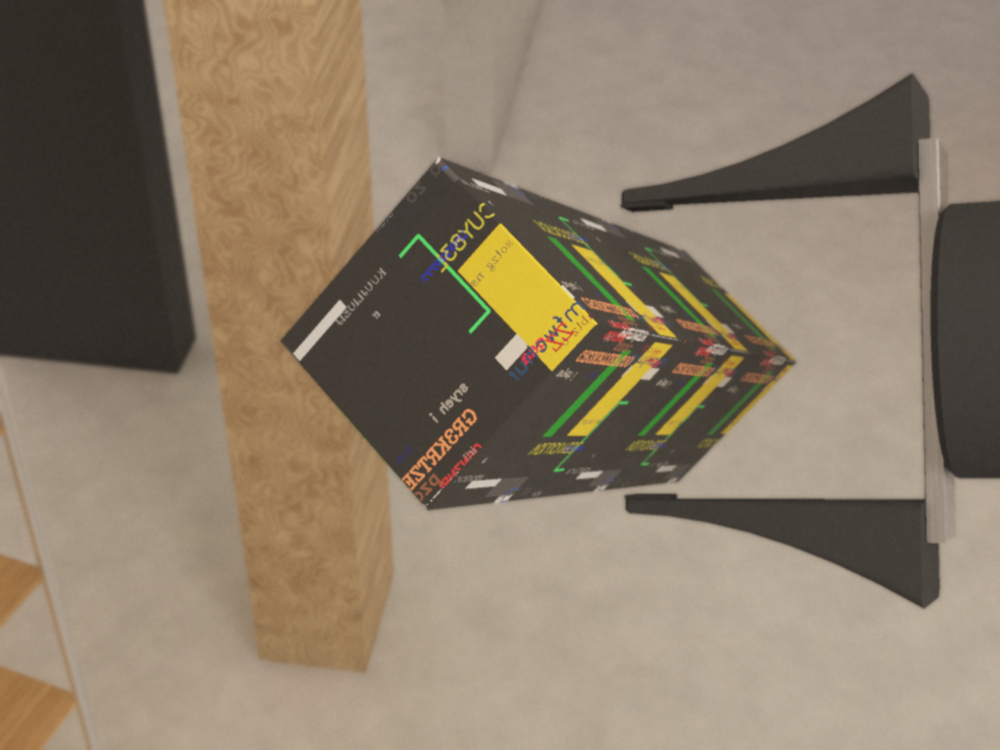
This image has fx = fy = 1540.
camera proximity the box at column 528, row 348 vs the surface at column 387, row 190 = The box at column 528, row 348
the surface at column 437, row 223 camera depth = 0.4 m
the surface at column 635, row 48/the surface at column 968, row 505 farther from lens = The surface at column 635, row 48
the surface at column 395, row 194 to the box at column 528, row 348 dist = 2.2 m
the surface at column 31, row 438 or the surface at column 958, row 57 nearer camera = The surface at column 31, row 438
